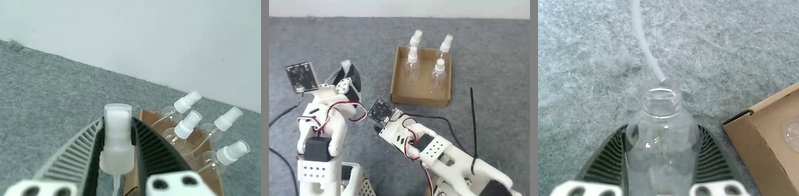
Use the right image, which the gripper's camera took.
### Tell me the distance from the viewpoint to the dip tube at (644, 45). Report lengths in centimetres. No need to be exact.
21 cm.

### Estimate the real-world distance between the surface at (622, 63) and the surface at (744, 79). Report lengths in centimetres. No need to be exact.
14 cm.

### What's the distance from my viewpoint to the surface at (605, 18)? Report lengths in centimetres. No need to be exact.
22 cm.

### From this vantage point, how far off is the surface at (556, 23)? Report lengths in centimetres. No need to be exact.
20 cm.

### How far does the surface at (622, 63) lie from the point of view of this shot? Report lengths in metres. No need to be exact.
0.20 m.

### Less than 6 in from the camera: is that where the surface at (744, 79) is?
No.

